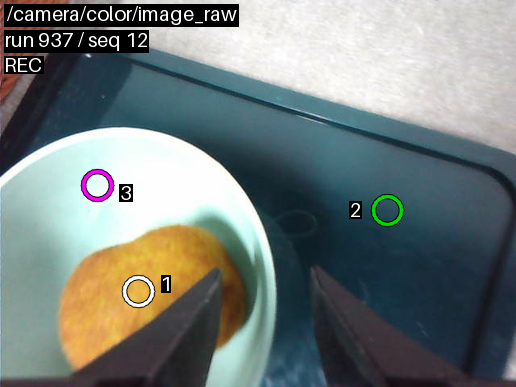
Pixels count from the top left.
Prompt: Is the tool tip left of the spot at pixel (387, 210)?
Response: yes

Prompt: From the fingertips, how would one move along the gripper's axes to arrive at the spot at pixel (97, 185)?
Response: 7.4 centimeters to the left, 1.7 centimeters up, 4.8 centimeters forward

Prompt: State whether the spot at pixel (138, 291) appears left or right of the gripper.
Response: left

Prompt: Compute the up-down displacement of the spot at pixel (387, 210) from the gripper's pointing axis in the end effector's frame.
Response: 0.5 centimeters up

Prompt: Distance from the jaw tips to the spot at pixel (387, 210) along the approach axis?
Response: 4.8 centimeters

